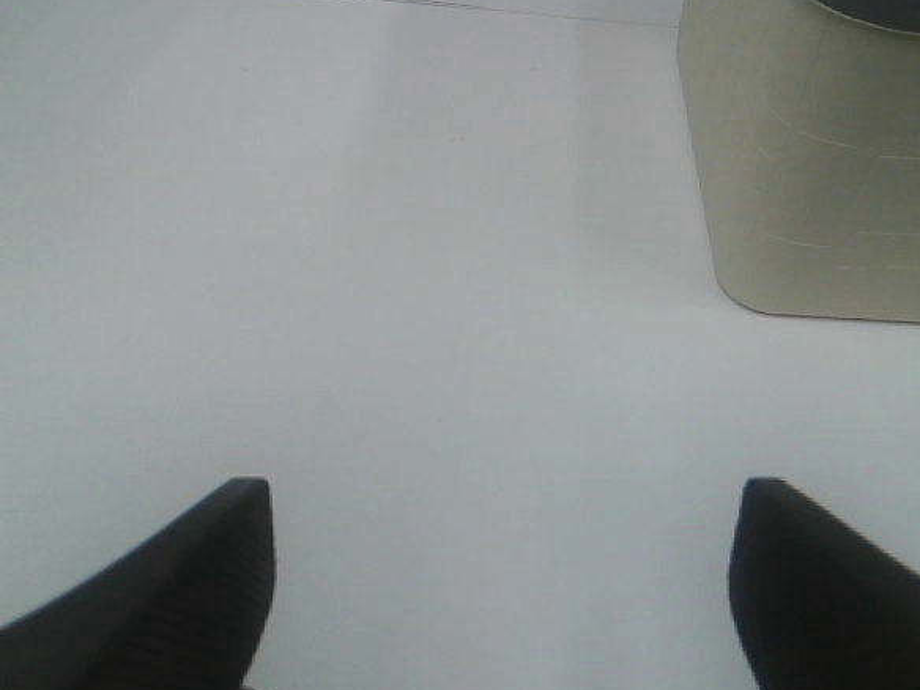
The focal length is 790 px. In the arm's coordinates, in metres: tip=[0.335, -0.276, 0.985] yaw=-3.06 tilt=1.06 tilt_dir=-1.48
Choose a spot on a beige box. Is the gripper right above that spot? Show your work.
Beige box: at (848, 103)
Spot straight below the gripper: below the image
Gap right in the image ~ 0.155 m
Gap up in the image ~ 0.246 m
Image right, in the arm's axes = (cos(yaw), sin(yaw)) = (cos(-3.06), sin(-3.06)) = (-0.997, -0.082)
Image up, in the arm's axes = (-sin(yaw), cos(yaw)) = (0.082, -0.997)
Move = gap right * image right + gap up * image up = 0.155 * (-0.997, -0.082) + 0.246 * (0.082, -0.997) = (-0.134, -0.258) m
Target = tip + move = (0.335, -0.276) + (-0.134, -0.258) = (0.201, -0.534) m
Length of the move = sqrt((-0.134)**2 + (-0.258)**2) = 0.291 m
Lined up (within 0.02 m)? 0.291 >= 0.02, so no
